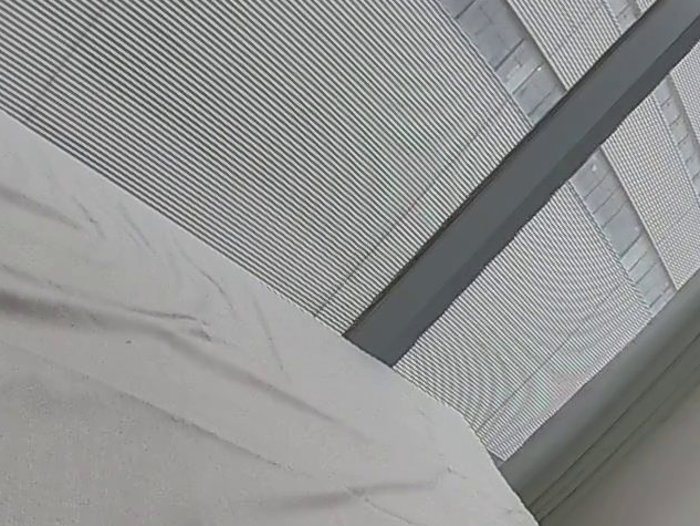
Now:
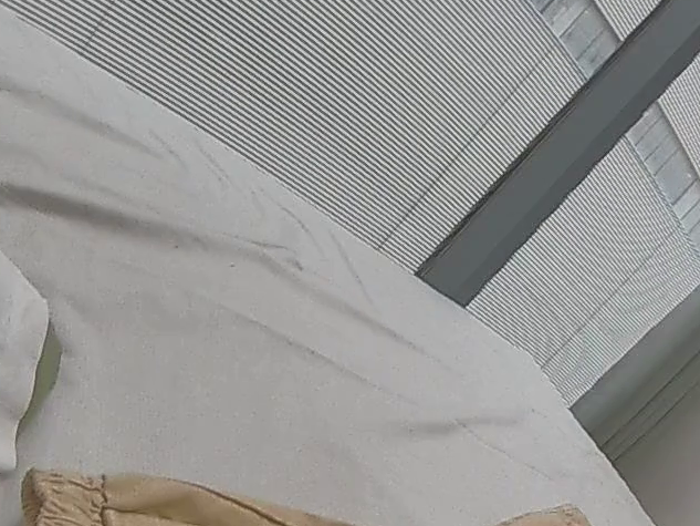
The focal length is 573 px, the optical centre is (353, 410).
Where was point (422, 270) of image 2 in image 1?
[358, 322]
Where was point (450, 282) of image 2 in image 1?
[385, 333]
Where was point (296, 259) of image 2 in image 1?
[204, 329]
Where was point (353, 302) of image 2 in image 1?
[259, 371]
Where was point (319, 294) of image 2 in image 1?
[221, 364]
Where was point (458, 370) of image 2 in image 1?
[367, 435]
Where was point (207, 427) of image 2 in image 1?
[72, 509]
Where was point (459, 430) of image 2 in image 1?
[354, 499]
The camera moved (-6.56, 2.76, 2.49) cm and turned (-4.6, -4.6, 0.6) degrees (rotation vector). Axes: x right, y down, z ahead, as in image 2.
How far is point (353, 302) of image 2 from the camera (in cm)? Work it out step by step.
Same point in image 1: (259, 371)
Lens distortion: small
Corrected for the turn = (259, 371) rotated by (4.6, 4.6, -0.6) degrees = (305, 326)
Parallax in x = 305 − 353 = -48 px
Pixels from centre = 305 − 353 = -48 px
Depth = (focal length × move right − pixels from centre × move ahead) ÷ parallax = (573 × (-6.56) − (-48) × 2.49) ÷ (-48) = (-3758.88 − (-119.52)) ÷ (-48) = -3639.36 ÷ (-48) = 75.8 cm
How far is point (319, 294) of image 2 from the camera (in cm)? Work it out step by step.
Same point in image 1: (221, 364)
Lens distortion: small
Corrected for the turn = (221, 364) rotated by (4.6, 4.6, -0.6) degrees = (267, 319)
Parallax in x = 267 − 319 = -52 px
Pixels from centre = 267 − 353 = -86 px
Depth = (focal length × move right − pixels from centre × move ahead) ÷ parallax = (573 × (-6.56) − (-86) × 2.49) ÷ (-52) = (-3758.88 − (-214.14)) ÷ (-52) = -3544.74 ÷ (-52) = 68.2 cm
